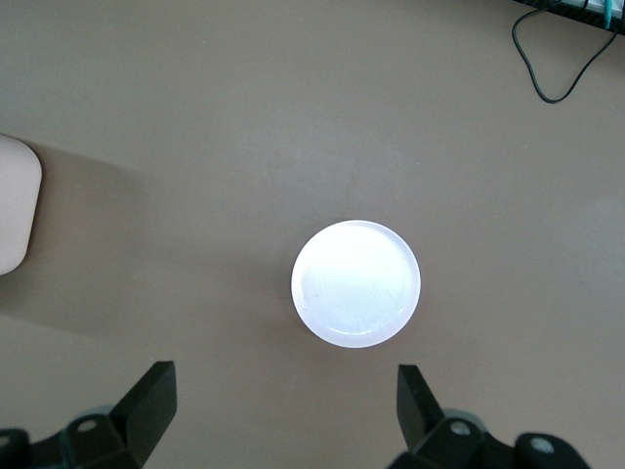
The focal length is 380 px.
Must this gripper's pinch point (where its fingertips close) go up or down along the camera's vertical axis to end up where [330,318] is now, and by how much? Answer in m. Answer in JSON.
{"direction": "down", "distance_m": 0.060}

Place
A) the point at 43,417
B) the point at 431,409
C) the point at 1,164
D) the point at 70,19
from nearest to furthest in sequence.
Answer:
the point at 431,409
the point at 1,164
the point at 70,19
the point at 43,417

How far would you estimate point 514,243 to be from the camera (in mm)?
553

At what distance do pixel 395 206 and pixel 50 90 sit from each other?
1.710 feet

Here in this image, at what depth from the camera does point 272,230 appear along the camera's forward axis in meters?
0.551

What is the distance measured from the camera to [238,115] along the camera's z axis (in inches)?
21.18

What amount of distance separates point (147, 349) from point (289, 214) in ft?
0.966

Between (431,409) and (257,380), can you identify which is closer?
(431,409)

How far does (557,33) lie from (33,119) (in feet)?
2.482

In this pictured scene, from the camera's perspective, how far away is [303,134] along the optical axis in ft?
1.773

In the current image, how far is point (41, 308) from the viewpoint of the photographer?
559mm

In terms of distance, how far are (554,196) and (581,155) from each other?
0.070 meters

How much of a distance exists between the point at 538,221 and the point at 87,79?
0.683 metres

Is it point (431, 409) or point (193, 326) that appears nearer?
point (431, 409)

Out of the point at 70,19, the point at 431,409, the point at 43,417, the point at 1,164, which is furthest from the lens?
the point at 43,417

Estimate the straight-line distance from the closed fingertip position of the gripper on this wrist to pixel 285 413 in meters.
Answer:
0.461

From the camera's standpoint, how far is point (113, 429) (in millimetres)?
108

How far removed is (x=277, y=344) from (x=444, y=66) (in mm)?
469

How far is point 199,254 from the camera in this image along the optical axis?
1.816ft

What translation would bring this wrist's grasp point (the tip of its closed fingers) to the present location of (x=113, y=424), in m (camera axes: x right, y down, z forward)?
(-0.049, -0.003, -0.052)

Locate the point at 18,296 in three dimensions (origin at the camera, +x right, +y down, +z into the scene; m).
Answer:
(-0.442, 0.090, 0.557)

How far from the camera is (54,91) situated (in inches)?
21.04

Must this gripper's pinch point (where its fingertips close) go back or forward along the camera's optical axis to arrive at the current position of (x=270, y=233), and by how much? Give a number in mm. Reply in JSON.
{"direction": "forward", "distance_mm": 388}

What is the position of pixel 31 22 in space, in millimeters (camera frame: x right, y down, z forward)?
(-397, -299, 527)

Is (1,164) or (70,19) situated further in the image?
(70,19)

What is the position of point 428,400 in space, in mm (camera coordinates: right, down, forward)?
(36, 52, 120)

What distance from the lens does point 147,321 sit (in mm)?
561
